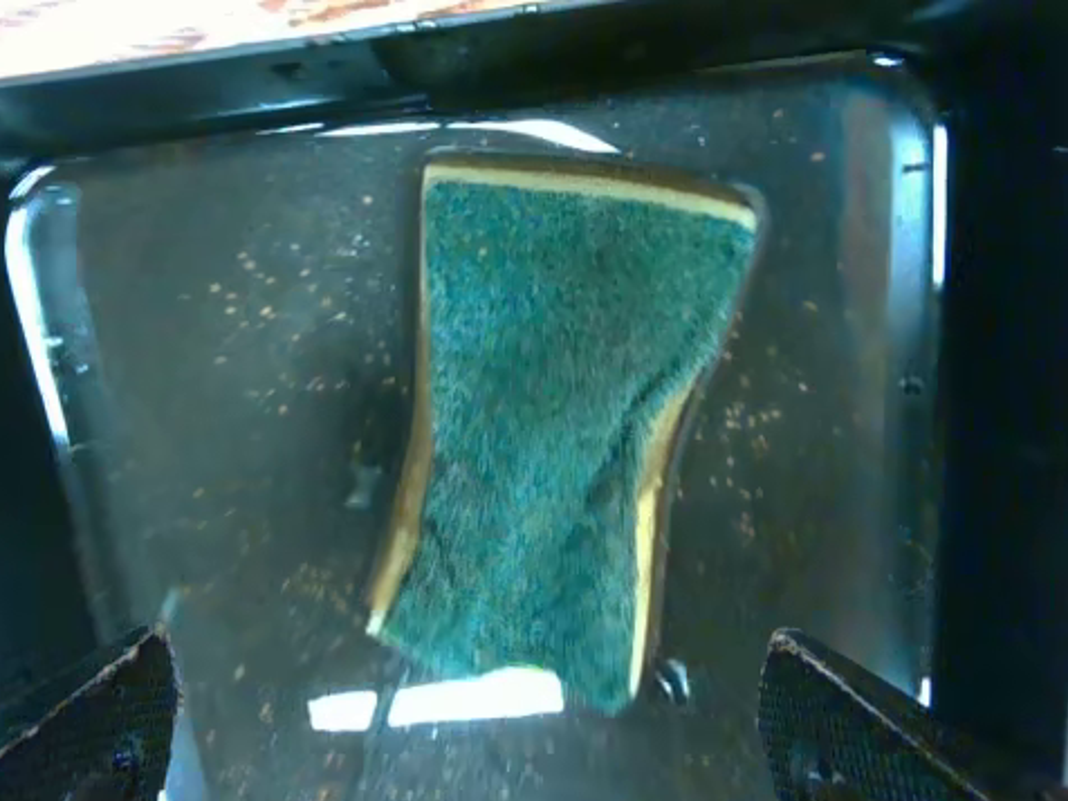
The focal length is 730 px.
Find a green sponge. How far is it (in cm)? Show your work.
Pixel: (564, 427)
Endpoints: (494, 670), (600, 160)
Apparent size = √((600 - 494)² + (670 - 160)²) = 521 px
Physical size ≈ 9.7 cm
Distance from the camera = focal length · physical size / apparent size = 730 · 9.7 / 521 = 13.6 cm
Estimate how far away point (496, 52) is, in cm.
11.1
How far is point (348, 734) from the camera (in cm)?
17.0
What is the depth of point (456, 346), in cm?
12.5
